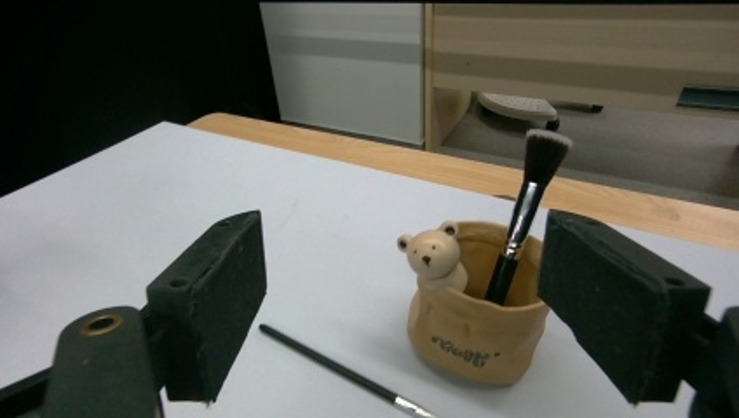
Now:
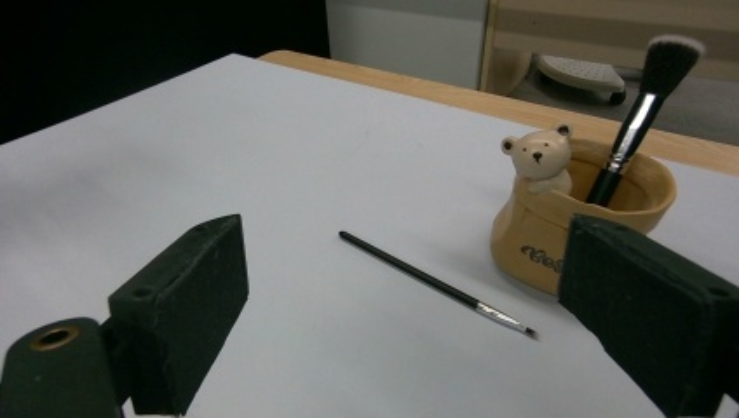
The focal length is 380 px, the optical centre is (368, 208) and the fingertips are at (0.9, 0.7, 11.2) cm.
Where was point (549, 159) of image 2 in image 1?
[439, 261]
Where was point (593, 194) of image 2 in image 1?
[493, 282]
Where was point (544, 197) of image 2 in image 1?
[442, 294]
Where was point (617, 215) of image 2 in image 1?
[507, 311]
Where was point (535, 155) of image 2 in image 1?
[425, 259]
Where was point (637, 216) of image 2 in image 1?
[525, 312]
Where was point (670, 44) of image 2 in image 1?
[543, 139]
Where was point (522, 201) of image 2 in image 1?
[424, 295]
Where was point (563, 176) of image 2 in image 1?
[458, 272]
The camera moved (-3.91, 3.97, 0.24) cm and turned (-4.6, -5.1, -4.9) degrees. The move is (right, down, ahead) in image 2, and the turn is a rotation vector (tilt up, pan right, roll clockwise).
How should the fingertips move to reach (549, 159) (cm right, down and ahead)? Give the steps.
Same point in image 1: (439, 261)
Lens distortion: small
With the camera's turn undone = (439, 261) rotated by (4.6, 5.1, 4.9) degrees = (470, 238)
Disparity in x = 470 - 549 = -79 px
Pixels from centre = 470 - 368 = 102 px
Depth = (focal length × move right - pixels from centre × move ahead) / disparity = (380 × (-3.91) - 102 × 0.24) / (-79) = (-1485.8 - 24.48) / (-79) = -1510.28 / (-79) = 19.1 cm
Right of the camera = (x - centre x) × depth / focal length = (549 - 368) × 19.1 / 380 = 9.1 cm
Down from the camera = (y - centre y) × depth / focal length = (159 - 208) × 19.1 / 380 = -2.5 cm
From the fingertips = (right, down, depth) - fingertips = (9.1, -2.5, 19.1) - (0.9, 0.7, 11.2) = (8.2, -3.2, 7.9) cm
Between the fingers? no
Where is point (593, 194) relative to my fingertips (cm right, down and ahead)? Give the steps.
Same point in image 1: (493, 282)
Lens distortion: small
With the camera's turn undone = (493, 282) rotated by (4.6, 5.1, 4.9) degrees = (524, 265)
Disparity in y = 265 - 194 = 71 px
Pixels from centre = 265 - 208 = 57 px
Depth = (focal length × move down - pixels from centre × move ahead) / disparity = (380 × 3.97 - 57 × 0.24) / 71 = (1508.6 - 13.68) / 71 = 1494.92 / 71 = 21.1 cm
Right of the camera = (x - centre x) × depth / focal length = (593 - 368) × 21.1 / 380 = 12.5 cm
Down from the camera = (y - centre y) × depth / focal length = (194 - 208) × 21.1 / 380 = -0.8 cm
From the fingertips = (right, down, depth) - fingertips = (12.5, -0.8, 21.1) - (0.9, 0.7, 11.2) = (11.6, -1.5, 9.9) cm
Between the fingers? no
